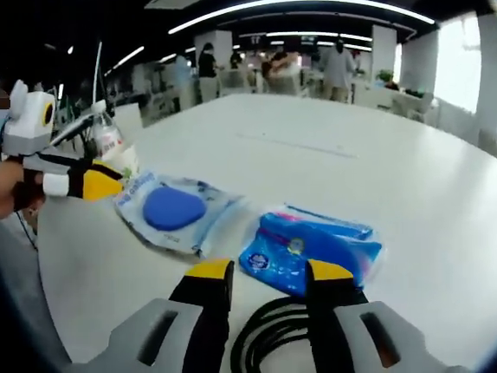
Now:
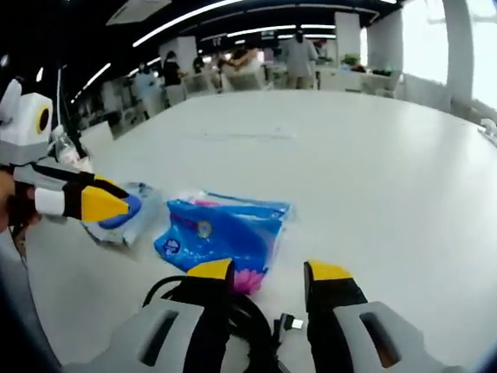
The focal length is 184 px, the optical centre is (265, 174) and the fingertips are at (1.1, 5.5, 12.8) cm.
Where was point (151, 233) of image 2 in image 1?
[230, 245]
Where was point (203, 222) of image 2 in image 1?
[296, 239]
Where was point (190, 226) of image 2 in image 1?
[281, 242]
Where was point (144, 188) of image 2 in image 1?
[206, 189]
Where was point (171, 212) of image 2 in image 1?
[261, 225]
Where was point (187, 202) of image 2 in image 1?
[277, 216]
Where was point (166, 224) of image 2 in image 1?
[251, 237]
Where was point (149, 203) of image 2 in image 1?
[218, 208]
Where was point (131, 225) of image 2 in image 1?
[205, 235]
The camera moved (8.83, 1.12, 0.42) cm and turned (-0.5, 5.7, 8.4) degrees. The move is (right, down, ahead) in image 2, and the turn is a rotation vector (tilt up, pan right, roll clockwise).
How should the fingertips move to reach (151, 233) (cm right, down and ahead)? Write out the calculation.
In image 1: (230, 245)
Lens distortion: too large to triangulate
Depth by eye ≈ 18.1 cm
Right of the camera ≈ -13.6 cm
Down from the camera ≈ 7.1 cm
Offset = (right, down, depth) - fingertips = (-13.6, 7.1, 18.1) - (1.1, 5.5, 12.8) = (-14.7, 1.6, 5.3) cm
Between the fingers? no
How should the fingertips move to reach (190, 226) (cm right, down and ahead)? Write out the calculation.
In image 1: (281, 242)
Lens distortion: too large to triangulate
Depth by eye ≈ 17.9 cm
Right of the camera ≈ -7.9 cm
Down from the camera ≈ 5.6 cm
Offset = (right, down, depth) - fingertips = (-7.9, 5.6, 17.9) - (1.1, 5.5, 12.8) = (-9.0, 0.1, 5.1) cm
Between the fingers? no
